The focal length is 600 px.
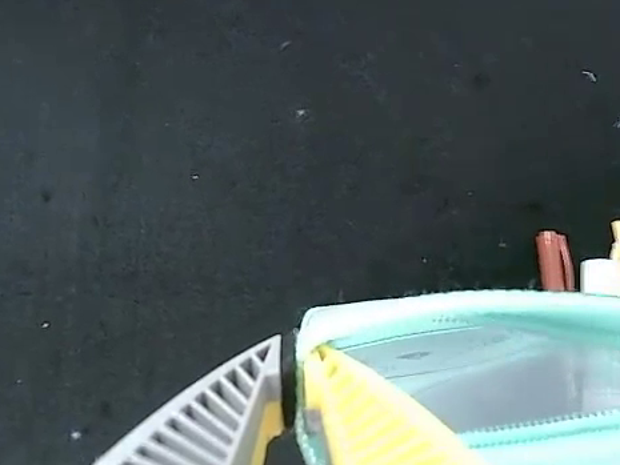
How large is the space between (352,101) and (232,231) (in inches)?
4.17

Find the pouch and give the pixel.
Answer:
[535, 372]

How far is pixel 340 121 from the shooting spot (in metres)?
0.359

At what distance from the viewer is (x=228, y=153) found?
351 mm

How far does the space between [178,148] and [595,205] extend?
0.243m

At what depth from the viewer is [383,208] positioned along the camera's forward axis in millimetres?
346

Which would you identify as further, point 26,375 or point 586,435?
point 26,375

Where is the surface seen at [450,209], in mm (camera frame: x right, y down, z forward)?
(80, -13, 347)

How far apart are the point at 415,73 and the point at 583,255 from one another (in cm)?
14.5

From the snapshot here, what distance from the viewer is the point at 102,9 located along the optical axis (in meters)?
0.372

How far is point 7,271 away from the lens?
1.072 feet

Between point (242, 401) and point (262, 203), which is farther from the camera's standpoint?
point (262, 203)

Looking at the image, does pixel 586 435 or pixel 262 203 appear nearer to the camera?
pixel 586 435

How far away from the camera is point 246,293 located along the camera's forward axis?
328 millimetres

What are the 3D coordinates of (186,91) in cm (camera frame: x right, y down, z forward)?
(-7.2, -8.3, 36.0)

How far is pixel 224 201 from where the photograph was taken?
0.343m

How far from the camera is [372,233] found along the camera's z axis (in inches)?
13.43

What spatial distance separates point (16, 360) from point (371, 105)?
0.240 meters
